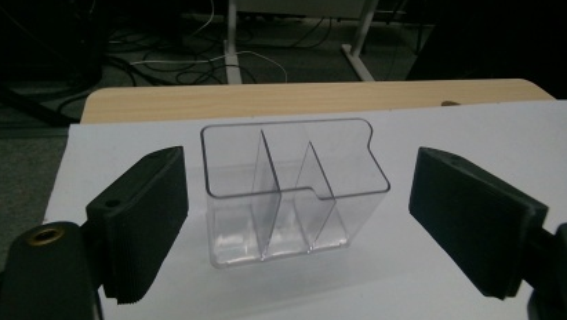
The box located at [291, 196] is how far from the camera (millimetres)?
Approximately 185 mm

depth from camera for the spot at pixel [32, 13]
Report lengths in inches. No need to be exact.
Approximately 44 in

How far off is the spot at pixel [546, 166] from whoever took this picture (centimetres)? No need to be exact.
Approximately 40 cm

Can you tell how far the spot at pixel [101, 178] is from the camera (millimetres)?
Approximately 282 mm

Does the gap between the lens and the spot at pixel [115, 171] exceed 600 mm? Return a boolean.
False

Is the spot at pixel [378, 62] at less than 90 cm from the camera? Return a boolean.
False

